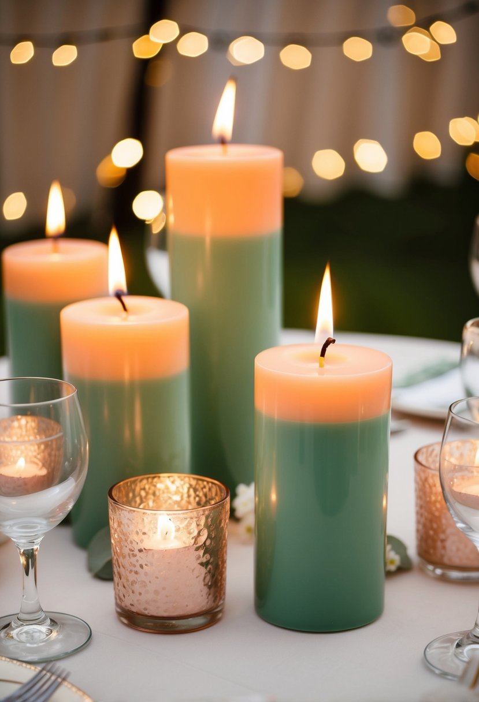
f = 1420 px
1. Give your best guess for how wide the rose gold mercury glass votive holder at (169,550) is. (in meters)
0.061 meters
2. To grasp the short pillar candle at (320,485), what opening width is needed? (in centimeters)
7.1 centimeters
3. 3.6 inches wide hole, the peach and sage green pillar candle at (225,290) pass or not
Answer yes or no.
yes
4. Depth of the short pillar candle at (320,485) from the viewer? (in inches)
30.0 inches
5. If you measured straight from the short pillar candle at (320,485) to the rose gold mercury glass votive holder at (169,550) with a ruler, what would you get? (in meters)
0.088 meters
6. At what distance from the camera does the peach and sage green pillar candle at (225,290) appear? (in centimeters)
88.1 centimeters
